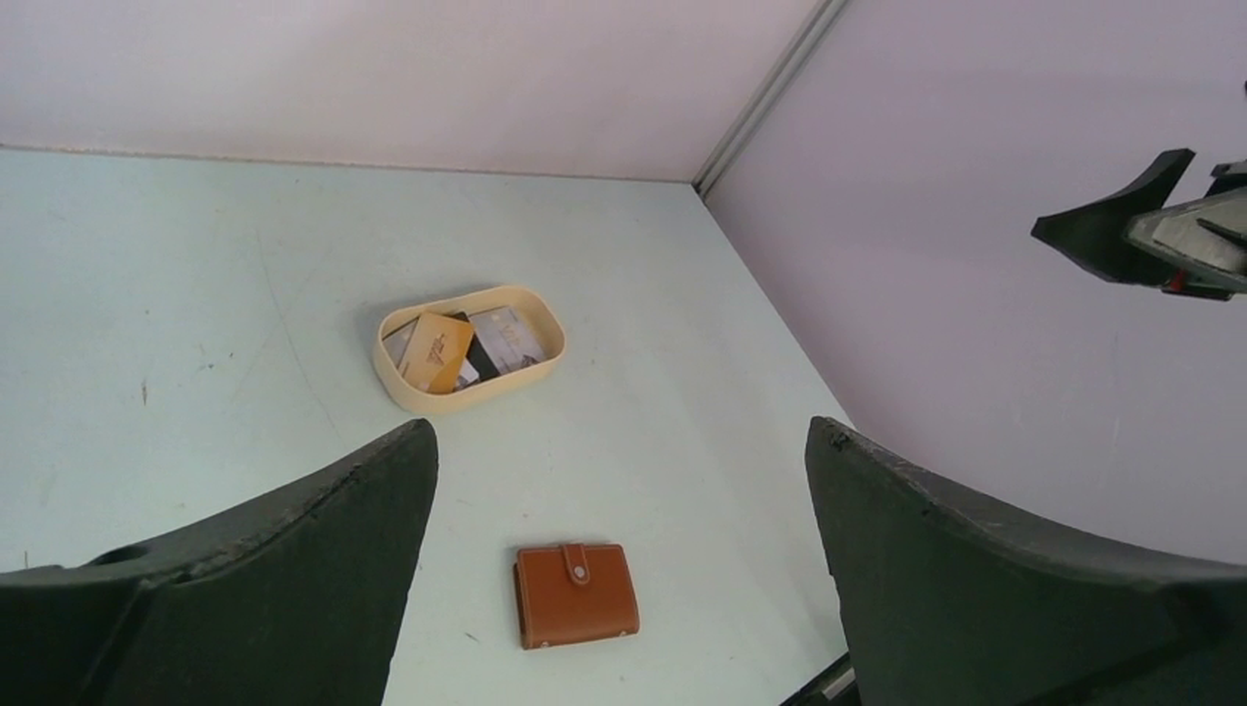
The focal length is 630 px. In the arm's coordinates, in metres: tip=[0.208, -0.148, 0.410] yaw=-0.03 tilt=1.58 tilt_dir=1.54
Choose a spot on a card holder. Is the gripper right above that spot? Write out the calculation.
Card holder: at (574, 580)
Spot straight below the gripper: below the image
Offset right in the image ≈ 0.147 m
Offset up in the image ≈ 0.119 m
Image right, in the arm's axes = (cos(yaw), sin(yaw)) = (cos(-0.03), sin(-0.03)) = (1.000, -0.030)
Image up, in the arm's axes = (-sin(yaw), cos(yaw)) = (0.030, 1.000)
Move = offset right · image right + offset up · image up = 0.147 · (1.000, -0.030) + 0.119 · (0.030, 1.000) = (0.151, 0.115) m
Target = tip + move = (0.208, -0.148) + (0.151, 0.115) = (0.359, -0.033) m
Distance to move = √(0.151² + 0.115²) = 0.190 m
Lined up (within 0.02 m)? 0.190 ≥ 0.02, so no
